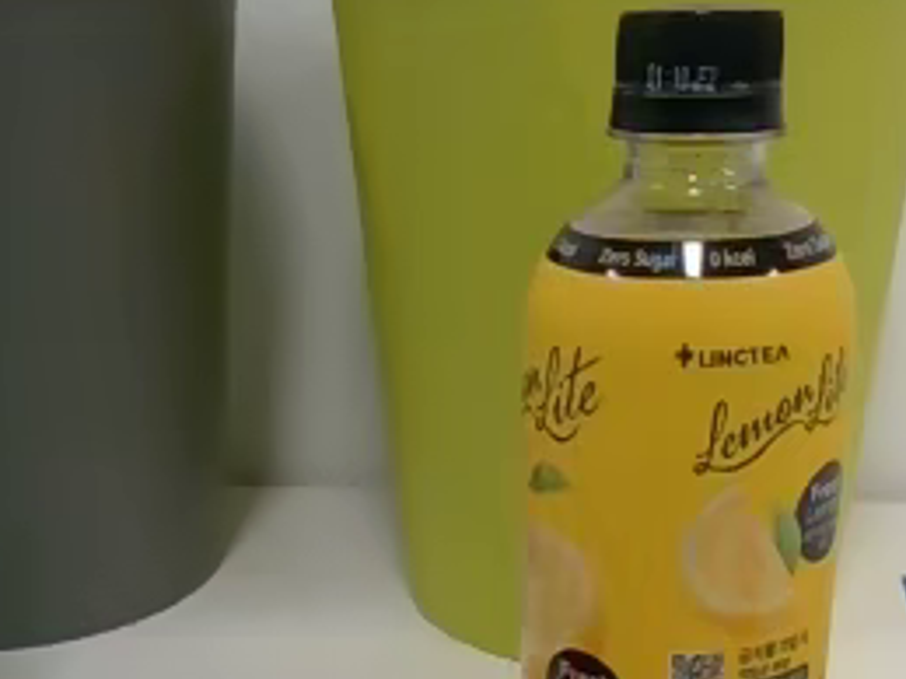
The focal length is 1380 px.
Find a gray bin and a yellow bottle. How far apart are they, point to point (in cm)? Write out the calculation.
Gray bin: at (50, 190), depth ≈ 42.6 cm
Yellow bottle: at (687, 379), depth ≈ 24.1 cm
Difference across the image ≈ 17.8 cm
Depth difference = 42.6 - 24.1 = 18.5 cm
Straight-line distance = sqrt(difference across the image^2 + depth difference^2) = sqrt(17.8^2 + 18.5^2) = 25.7 cm
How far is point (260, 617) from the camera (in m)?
0.505
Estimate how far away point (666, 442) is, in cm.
24.5
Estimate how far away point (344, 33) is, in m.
0.431
